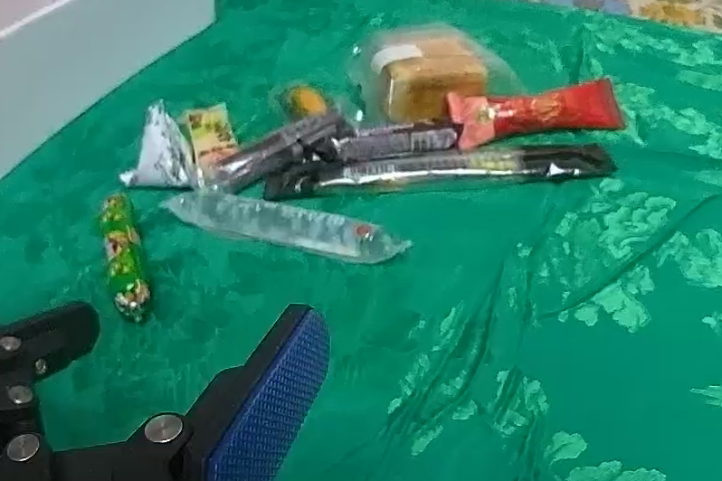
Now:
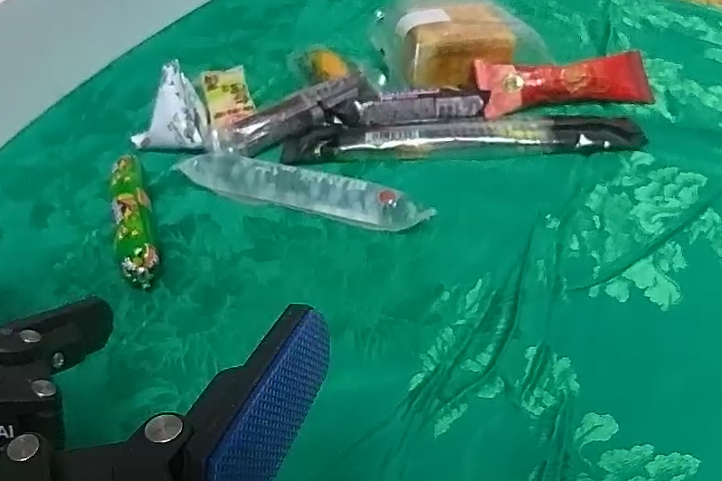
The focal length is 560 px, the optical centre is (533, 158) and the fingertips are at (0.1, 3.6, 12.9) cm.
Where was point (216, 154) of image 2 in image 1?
[201, 191]
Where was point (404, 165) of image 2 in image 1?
[381, 199]
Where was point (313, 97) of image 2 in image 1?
[293, 134]
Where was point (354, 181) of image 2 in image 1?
[332, 216]
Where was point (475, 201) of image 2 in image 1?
[449, 231]
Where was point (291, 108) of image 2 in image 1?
[272, 145]
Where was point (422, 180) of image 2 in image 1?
[398, 212]
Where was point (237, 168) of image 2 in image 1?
[222, 205]
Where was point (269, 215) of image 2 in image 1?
[253, 250]
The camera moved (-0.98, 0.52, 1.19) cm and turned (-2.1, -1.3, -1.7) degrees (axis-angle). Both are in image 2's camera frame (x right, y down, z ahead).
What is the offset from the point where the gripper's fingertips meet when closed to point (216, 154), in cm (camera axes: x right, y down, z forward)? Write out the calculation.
In image 1: (201, 191)
Lens distortion: too large to triangulate
Depth by eye ≈ 27.6 cm
Right of the camera ≈ -17.6 cm
Down from the camera ≈ -0.2 cm
From the fingertips = (right, down, depth) - fingertips = (-17.6, -0.2, 27.6) - (0.1, 3.6, 12.9) = (-17.7, -3.8, 14.7) cm
Between the fingers? no
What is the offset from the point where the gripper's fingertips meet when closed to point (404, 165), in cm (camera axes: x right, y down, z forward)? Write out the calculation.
In image 1: (381, 199)
Lens distortion: too large to triangulate
Depth by eye ≈ 31.3 cm
Right of the camera = (x - centre x) × depth / focal length = (404 - 533) × 31.3 / 560 = -7.2 cm
Down from the camera = (y - centre y) × depth / focal length = (165 - 158) × 31.3 / 560 = 0.4 cm
From the fingertips = (right, down, depth) - fingertips = (-7.2, 0.4, 31.3) - (0.1, 3.6, 12.9) = (-7.3, -3.2, 18.4) cm
Between the fingers? no
